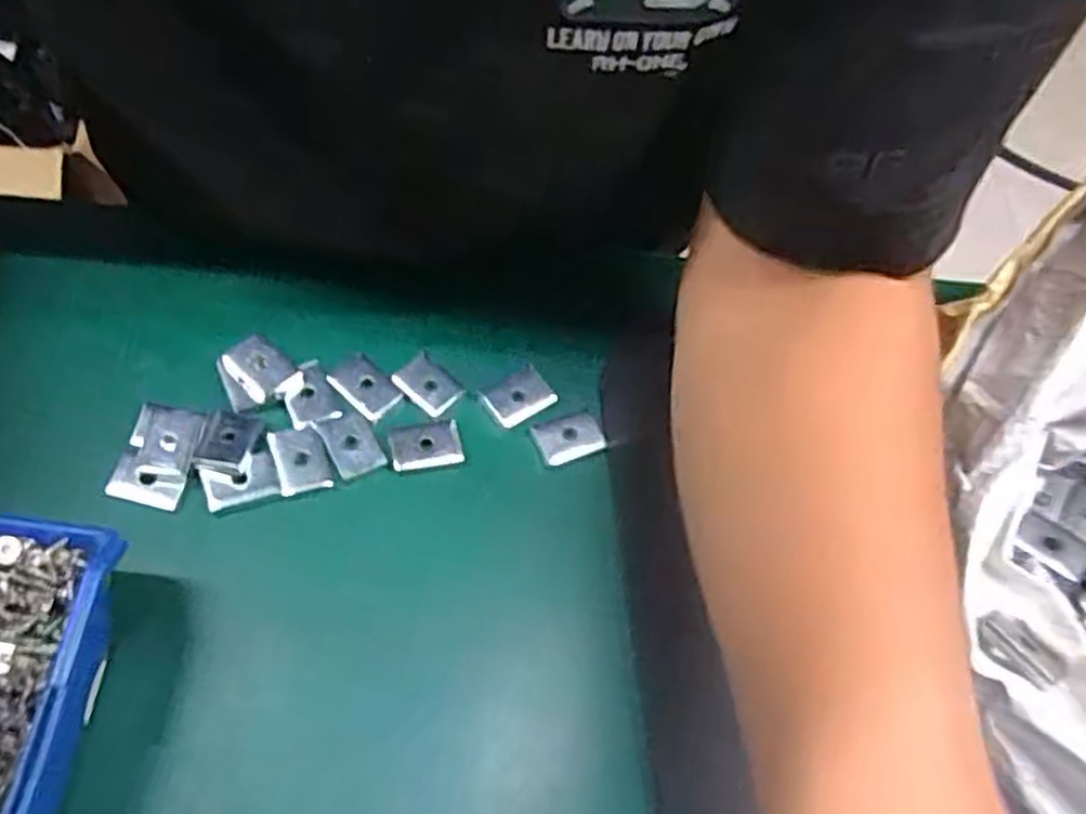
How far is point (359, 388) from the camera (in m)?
0.329
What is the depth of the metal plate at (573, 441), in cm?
33.1
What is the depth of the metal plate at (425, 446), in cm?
32.6
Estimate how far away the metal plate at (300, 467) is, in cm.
31.5
